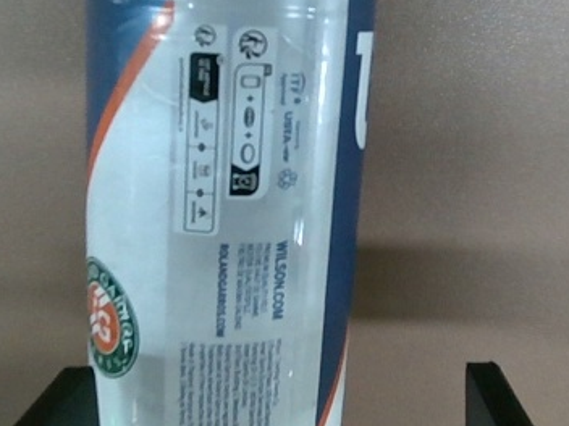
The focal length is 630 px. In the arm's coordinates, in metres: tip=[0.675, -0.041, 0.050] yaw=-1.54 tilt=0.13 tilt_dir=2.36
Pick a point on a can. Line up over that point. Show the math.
Can: at (231, 196)
Going straight down, the gripper lands at: (282, 375)
Error right in the picture: about -0.006 m
Error up in the picture: about 0.054 m
Picture right, in the arm's axes = (cos(yaw), sin(yaw)) = (cos(-1.54), sin(-1.54)) = (0.031, -1.000)
Picture up, in the arm's axes = (-sin(yaw), cos(yaw)) = (1.000, 0.031)
Move = error right * picture right + error up * picture up = -0.006 * (0.031, -1.000) + 0.054 * (1.000, 0.031) = (0.054, 0.008) m
New position = tip + move = (0.675, -0.041) + (0.054, 0.008) = (0.729, -0.033) m
Length of the move = sqrt(0.054^2 + 0.008^2) = 0.055 m
Lined up to begin with (within 0.02 m)? 0.055 >= 0.02, so no
